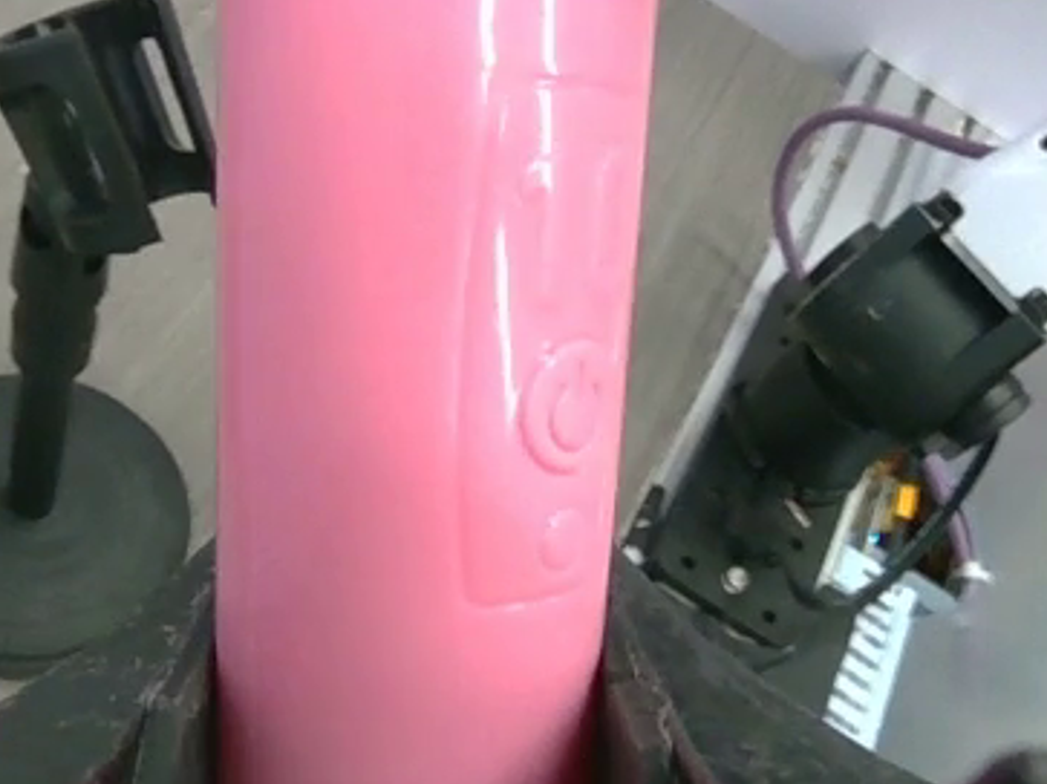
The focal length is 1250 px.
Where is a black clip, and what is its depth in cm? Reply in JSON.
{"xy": [82, 70], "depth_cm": 24.2}
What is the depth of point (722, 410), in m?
0.558
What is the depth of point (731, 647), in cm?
50.1
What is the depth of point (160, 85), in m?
0.265
